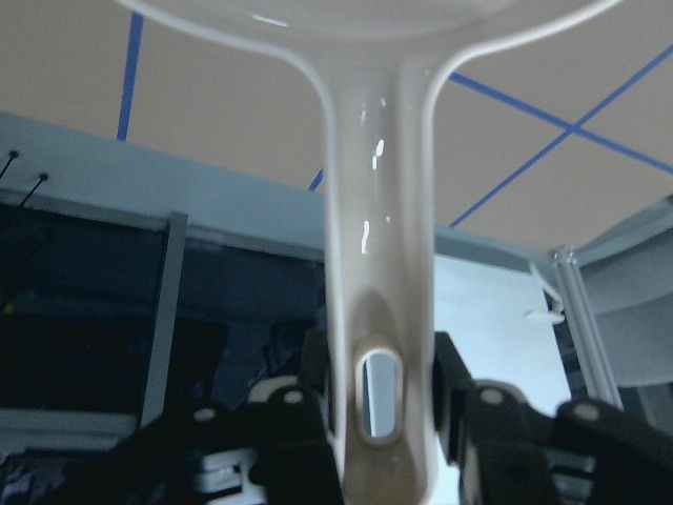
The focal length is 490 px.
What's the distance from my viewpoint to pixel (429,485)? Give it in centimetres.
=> Approximately 14.3 cm.
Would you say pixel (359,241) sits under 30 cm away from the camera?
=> Yes.
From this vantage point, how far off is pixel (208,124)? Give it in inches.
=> Approximately 20.3 in.
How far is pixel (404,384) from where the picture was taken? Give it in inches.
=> Approximately 5.7 in.
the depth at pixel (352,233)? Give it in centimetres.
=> Approximately 14.5 cm.
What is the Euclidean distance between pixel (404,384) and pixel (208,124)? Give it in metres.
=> Approximately 0.439 m.
